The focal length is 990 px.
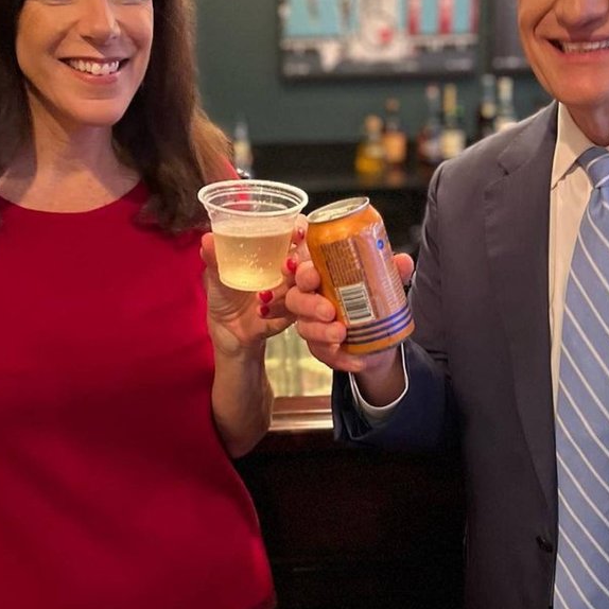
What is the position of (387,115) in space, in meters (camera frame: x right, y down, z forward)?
(0.42, -0.96, 4.97)

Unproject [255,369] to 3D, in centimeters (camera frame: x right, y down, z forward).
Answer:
(-7, 9, 137)

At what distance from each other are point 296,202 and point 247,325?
0.19 m

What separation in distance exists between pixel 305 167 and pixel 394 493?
11.4 ft

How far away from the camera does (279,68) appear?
4.89 metres

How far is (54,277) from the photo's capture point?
1.32 m

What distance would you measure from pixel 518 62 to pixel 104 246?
3937 mm

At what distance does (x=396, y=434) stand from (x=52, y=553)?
0.48 meters

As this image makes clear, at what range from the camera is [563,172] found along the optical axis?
126 centimetres

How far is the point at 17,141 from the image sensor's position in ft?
4.49

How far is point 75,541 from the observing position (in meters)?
1.34

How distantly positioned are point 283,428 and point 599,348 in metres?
0.62

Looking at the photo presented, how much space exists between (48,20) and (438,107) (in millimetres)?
3826

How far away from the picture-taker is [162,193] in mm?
1413

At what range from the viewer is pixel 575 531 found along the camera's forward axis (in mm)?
1225

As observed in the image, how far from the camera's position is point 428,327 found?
55.5 inches

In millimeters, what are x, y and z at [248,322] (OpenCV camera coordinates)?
(-74, 23, 1321)

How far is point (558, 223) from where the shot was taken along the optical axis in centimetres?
126
